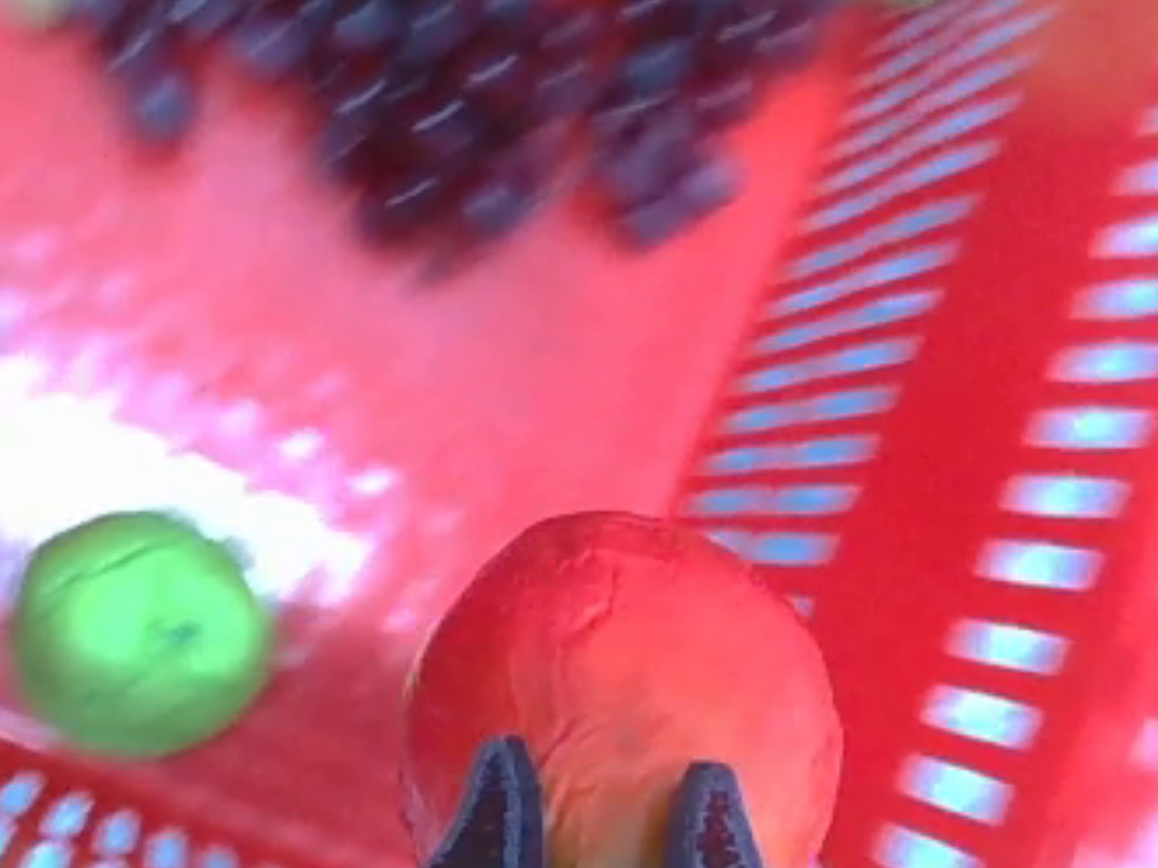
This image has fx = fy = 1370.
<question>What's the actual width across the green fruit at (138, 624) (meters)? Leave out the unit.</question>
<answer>0.062</answer>
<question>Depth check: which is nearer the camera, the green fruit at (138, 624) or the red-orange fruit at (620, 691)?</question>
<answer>red-orange fruit</answer>
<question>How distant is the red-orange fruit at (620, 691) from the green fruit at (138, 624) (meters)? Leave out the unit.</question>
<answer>0.235</answer>
